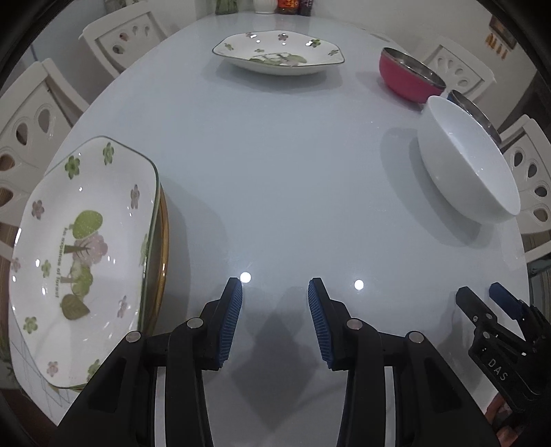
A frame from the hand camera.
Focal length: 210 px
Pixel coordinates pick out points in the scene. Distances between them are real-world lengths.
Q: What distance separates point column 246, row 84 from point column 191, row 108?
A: 78 mm.
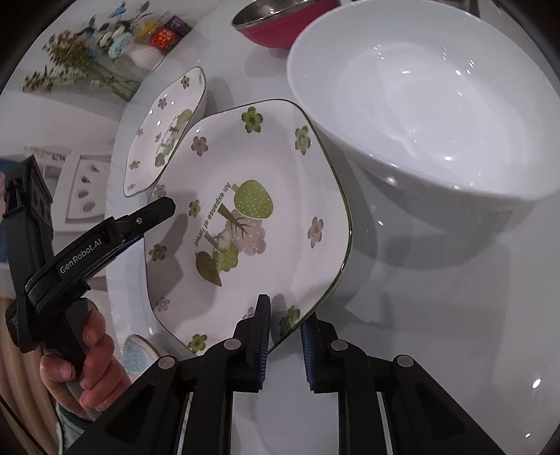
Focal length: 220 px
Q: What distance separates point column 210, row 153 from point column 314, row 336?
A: 163 mm.
